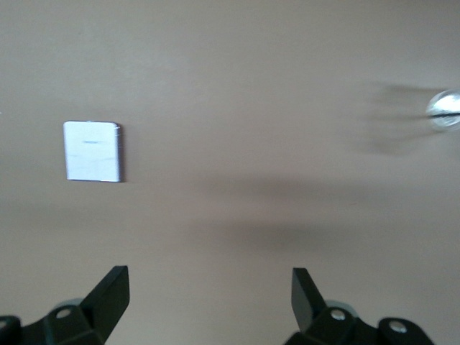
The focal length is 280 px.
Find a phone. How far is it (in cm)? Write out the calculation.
Location: (91, 143)
Endpoints: (91, 121), (93, 180)
Apparent span = sqrt((93 - 91)**2 + (180 - 121)**2) = 59 px
Real span ~ 8.4 cm
Depth = focal length * real span / apparent span = 280 * 8.4 / 59 = 39.9 cm
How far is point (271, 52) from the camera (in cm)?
39.1
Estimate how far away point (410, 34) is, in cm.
39.3
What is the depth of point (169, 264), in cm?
44.3
